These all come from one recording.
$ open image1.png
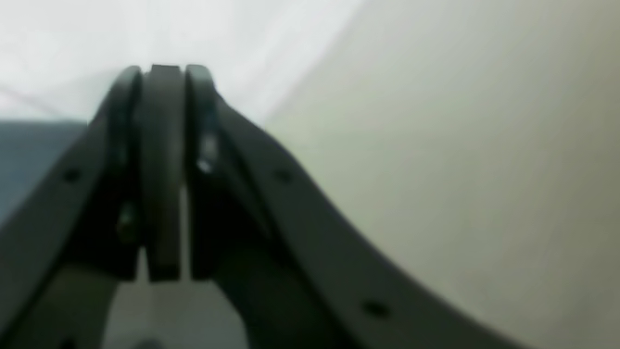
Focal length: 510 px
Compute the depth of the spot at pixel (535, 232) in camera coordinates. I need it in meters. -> approximately 0.200 m
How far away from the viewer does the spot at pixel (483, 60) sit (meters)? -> approximately 0.167 m
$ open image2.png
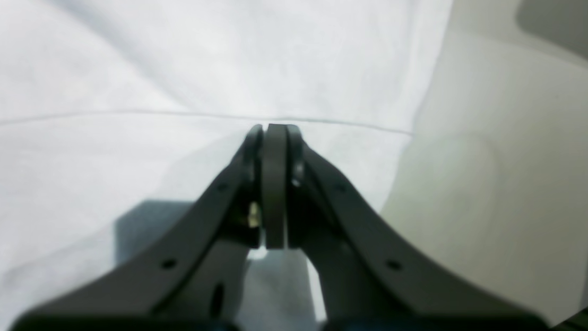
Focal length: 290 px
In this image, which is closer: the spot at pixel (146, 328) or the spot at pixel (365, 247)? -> the spot at pixel (146, 328)
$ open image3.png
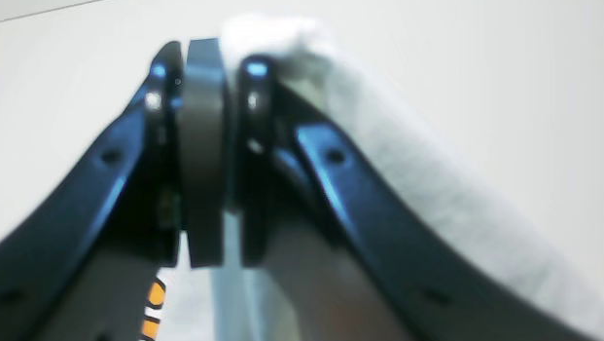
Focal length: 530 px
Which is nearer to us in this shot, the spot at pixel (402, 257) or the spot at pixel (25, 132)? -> the spot at pixel (402, 257)
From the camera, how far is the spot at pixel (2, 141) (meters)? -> approximately 0.438 m
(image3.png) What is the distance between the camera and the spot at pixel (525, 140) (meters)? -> approximately 0.368 m
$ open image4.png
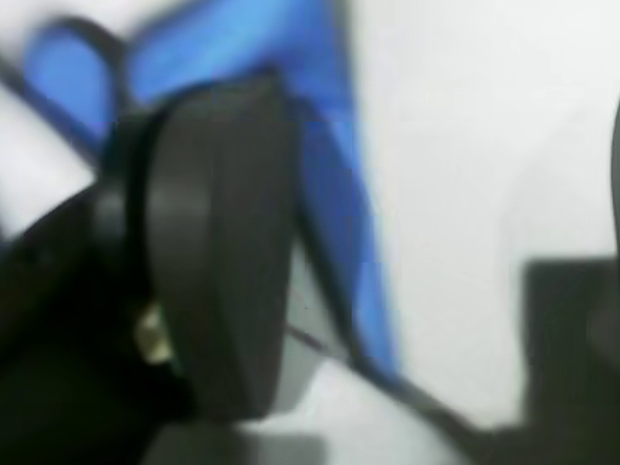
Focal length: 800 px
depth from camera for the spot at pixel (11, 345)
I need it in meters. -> approximately 0.075 m
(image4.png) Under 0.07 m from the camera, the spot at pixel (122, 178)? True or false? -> false
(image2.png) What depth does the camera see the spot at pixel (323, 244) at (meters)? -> approximately 0.083 m
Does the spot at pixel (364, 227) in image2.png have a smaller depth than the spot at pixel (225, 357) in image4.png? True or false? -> true
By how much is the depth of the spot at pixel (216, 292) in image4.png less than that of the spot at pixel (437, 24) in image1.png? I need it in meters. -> 0.069 m
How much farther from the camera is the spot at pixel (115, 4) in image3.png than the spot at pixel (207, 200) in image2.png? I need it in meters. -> 0.420 m
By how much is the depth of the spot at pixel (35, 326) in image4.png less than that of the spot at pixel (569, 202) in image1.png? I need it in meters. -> 0.126 m
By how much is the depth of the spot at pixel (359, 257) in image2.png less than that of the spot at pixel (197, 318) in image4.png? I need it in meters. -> 0.027 m
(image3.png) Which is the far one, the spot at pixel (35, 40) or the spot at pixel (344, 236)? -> the spot at pixel (35, 40)
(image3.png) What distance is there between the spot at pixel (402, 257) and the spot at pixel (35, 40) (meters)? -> approximately 0.526 m
